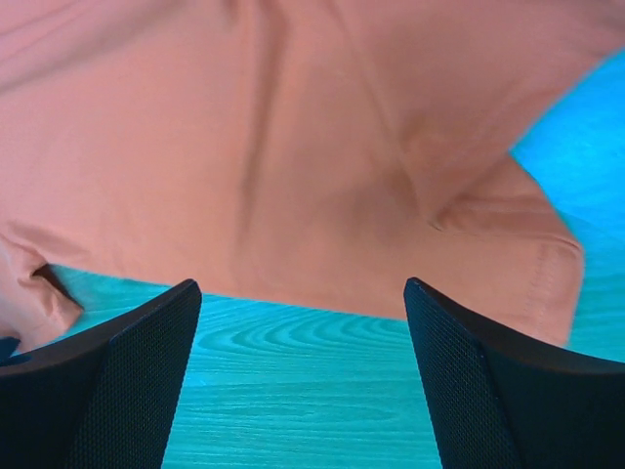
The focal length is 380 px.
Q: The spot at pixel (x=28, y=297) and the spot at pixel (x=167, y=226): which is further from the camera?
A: The spot at pixel (x=28, y=297).
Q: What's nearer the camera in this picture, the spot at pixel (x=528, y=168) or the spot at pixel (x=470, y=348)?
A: The spot at pixel (x=470, y=348).
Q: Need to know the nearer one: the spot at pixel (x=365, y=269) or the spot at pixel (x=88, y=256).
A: The spot at pixel (x=365, y=269).
